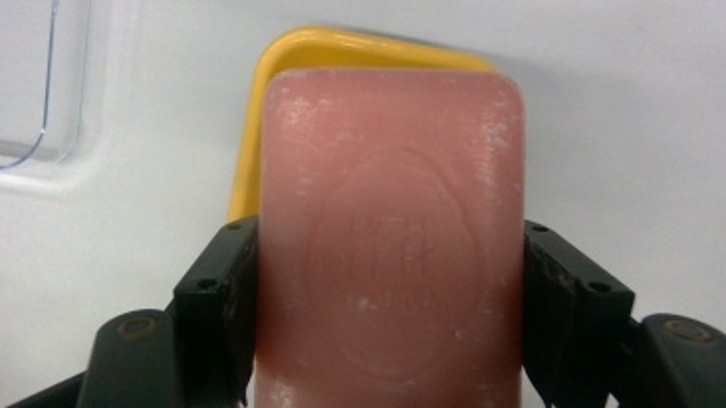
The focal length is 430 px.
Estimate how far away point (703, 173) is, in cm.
17.8
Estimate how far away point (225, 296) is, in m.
0.064
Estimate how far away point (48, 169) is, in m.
0.201
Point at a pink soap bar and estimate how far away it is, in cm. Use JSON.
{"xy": [389, 252], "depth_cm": 7.1}
